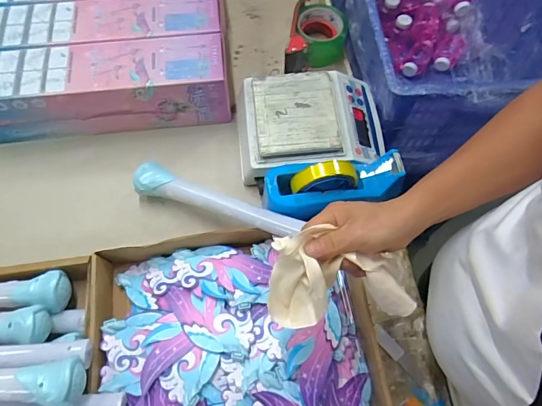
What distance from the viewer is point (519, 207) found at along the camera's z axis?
1.225 ft

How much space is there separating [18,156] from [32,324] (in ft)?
1.03

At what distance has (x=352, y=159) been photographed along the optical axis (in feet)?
2.02

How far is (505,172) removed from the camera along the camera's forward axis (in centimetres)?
40.3

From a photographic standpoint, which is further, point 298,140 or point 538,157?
point 298,140

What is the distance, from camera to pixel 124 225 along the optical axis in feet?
2.13

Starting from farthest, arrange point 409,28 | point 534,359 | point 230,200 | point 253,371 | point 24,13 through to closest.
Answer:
point 409,28
point 24,13
point 230,200
point 253,371
point 534,359

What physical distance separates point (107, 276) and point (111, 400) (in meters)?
0.17

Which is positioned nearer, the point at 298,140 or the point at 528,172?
the point at 528,172

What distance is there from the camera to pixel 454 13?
98.1 centimetres

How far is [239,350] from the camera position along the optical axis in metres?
0.51

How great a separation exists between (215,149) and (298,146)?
166 millimetres

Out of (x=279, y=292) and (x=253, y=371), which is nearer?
(x=279, y=292)

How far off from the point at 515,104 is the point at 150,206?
506 millimetres

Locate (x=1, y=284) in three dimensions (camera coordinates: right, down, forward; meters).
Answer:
(-0.358, 0.109, 0.534)

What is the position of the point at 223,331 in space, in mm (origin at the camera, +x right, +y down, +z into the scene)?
(-62, 169, 528)

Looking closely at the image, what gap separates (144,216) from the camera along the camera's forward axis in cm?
64.1

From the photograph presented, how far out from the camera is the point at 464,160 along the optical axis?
41.3 cm

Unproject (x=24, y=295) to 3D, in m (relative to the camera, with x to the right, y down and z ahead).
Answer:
(-0.326, 0.123, 0.532)

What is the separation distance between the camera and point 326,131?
610 millimetres

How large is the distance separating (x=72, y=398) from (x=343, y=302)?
0.35 m

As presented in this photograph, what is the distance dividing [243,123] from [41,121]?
0.32m

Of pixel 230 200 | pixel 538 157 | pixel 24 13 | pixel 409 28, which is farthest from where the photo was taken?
pixel 409 28
